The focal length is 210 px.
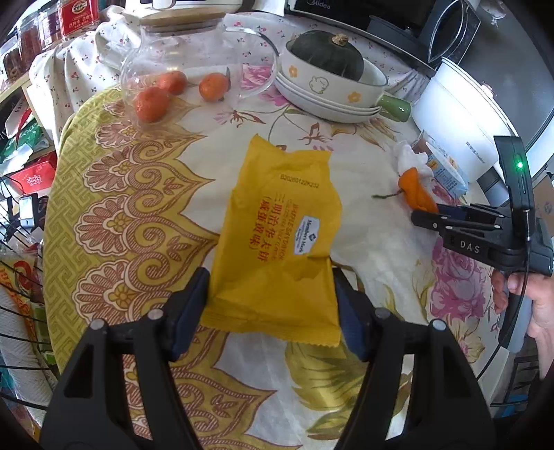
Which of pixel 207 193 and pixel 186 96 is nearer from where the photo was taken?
pixel 207 193

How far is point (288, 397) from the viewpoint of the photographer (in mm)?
107

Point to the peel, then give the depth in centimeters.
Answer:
[416,194], 19.4 centimeters

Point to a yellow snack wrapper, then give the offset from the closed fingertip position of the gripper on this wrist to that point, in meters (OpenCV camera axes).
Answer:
[277, 235], offset (0.005, -0.026, -0.023)

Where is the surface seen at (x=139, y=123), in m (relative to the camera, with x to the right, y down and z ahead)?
(-0.145, -0.108, 0.193)

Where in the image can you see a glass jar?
(194, 62)

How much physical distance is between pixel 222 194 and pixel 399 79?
0.500 meters

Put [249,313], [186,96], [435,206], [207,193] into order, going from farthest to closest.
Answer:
1. [186,96]
2. [435,206]
3. [207,193]
4. [249,313]

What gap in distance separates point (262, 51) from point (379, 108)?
0.211m

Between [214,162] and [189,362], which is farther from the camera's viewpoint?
[214,162]

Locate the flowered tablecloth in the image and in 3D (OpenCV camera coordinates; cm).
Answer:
(145, 194), at (-10.2, -2.0, 15.7)

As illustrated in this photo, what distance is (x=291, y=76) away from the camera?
8.58 inches

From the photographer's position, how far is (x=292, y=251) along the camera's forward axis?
105 mm

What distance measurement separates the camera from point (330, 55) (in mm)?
183

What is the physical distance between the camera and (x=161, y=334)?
0.203 ft

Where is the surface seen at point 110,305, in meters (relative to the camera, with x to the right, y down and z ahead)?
(-0.112, 0.062, 0.111)

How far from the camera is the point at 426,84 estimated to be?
369 millimetres

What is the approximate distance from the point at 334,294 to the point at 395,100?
0.844ft

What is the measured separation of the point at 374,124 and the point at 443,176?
0.140 m

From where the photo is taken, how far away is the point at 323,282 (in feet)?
0.315

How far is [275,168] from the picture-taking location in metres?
0.119
